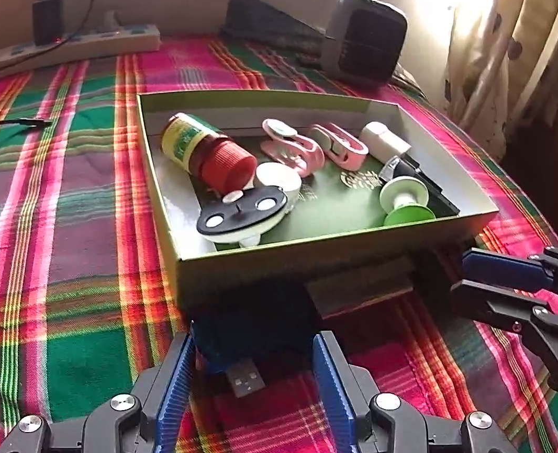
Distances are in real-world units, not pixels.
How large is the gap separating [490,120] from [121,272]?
2.365ft

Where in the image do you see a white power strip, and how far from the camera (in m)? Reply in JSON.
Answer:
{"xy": [69, 51], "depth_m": 0.301}

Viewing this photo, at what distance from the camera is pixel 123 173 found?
7.25 inches

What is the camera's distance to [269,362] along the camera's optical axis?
0.420ft

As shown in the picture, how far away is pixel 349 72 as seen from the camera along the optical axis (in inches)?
15.94

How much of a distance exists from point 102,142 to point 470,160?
1.346ft

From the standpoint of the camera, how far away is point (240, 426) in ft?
0.348

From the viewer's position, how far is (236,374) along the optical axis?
116 mm

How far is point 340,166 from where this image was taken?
0.243 metres

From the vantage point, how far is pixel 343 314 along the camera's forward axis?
154 millimetres

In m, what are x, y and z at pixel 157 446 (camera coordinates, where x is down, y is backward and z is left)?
(0.052, -0.060, 0.028)

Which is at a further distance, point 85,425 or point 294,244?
point 294,244

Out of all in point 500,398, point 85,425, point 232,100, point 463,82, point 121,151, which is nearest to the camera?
point 85,425

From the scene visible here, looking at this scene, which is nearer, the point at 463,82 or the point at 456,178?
the point at 456,178

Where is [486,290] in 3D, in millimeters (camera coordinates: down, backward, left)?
(27, -127, -98)

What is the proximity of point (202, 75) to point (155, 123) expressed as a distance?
140 mm

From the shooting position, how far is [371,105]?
28.2cm

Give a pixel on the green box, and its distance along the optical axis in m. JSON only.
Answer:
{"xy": [305, 268], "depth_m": 0.145}

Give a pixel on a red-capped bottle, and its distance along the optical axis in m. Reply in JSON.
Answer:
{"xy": [208, 150], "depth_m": 0.171}

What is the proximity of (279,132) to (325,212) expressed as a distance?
0.208 ft
